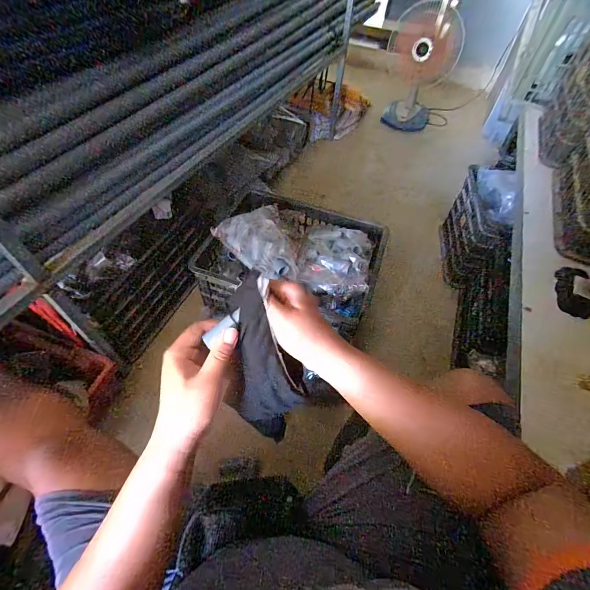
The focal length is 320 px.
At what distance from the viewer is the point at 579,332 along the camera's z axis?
55.4 cm

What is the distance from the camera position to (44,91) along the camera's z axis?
1.768 feet

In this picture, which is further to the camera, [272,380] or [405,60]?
[405,60]

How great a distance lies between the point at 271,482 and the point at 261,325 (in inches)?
11.32

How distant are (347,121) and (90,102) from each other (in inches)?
64.13

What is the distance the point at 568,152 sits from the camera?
2.712ft

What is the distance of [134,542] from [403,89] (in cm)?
238.2

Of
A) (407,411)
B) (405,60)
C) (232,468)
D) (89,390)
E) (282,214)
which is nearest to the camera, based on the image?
(407,411)

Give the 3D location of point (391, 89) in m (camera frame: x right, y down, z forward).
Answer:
(0.590, -1.263, 1.950)

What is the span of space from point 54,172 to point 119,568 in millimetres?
606

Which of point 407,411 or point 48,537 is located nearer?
point 407,411

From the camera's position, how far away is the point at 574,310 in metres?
0.571

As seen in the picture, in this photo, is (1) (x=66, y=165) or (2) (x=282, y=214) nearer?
(1) (x=66, y=165)

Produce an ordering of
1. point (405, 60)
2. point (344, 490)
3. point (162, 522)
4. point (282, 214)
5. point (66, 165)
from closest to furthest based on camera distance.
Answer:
point (162, 522) → point (344, 490) → point (66, 165) → point (282, 214) → point (405, 60)

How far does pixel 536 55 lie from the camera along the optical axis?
1042 millimetres

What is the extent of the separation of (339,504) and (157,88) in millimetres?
864

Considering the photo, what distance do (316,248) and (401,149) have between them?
165.9 centimetres

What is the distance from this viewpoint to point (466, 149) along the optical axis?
2.033 metres

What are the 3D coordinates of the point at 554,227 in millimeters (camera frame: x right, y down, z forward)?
(575, -150, 705)

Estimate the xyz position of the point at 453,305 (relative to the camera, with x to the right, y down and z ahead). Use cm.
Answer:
(55.1, 3.6, 110.6)

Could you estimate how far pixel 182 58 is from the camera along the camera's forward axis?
2.385ft

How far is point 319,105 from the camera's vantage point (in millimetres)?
1626

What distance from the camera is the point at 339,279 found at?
81.0 cm
